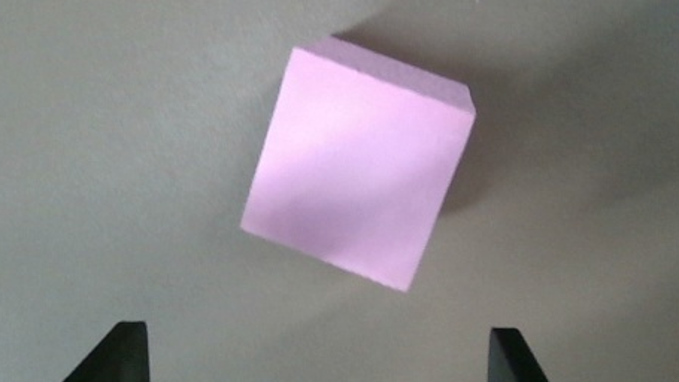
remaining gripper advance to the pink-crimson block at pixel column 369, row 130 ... 2.0 cm.
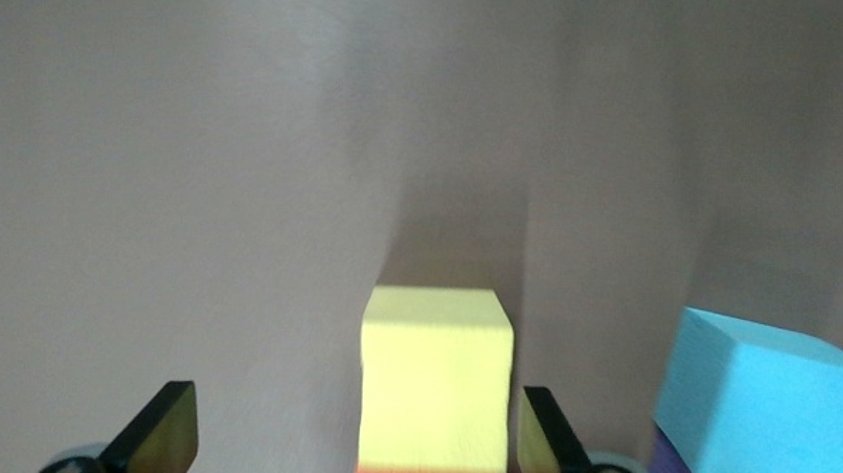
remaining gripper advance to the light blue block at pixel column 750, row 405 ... 4.5 cm.
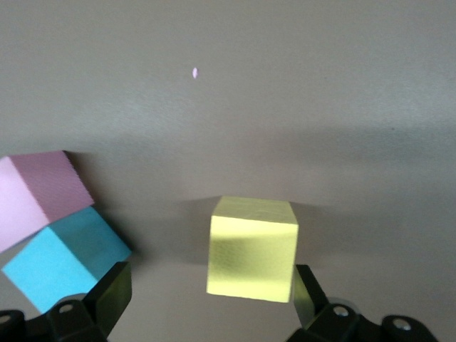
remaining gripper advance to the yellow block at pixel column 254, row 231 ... 2.8 cm.
